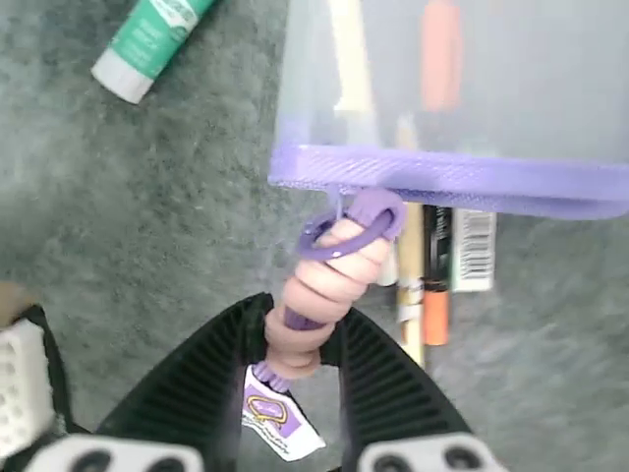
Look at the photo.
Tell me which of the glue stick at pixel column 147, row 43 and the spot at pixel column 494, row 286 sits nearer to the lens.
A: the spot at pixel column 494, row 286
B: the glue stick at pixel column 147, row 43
B

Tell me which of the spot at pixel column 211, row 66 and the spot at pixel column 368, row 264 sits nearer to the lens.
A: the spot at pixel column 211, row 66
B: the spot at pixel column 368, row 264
B

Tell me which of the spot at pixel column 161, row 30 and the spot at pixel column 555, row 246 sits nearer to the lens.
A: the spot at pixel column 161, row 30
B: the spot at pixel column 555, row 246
A

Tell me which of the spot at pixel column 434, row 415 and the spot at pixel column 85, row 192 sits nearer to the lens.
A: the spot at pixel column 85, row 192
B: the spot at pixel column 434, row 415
B

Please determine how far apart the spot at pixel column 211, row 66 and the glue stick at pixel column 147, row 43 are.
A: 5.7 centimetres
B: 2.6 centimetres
B

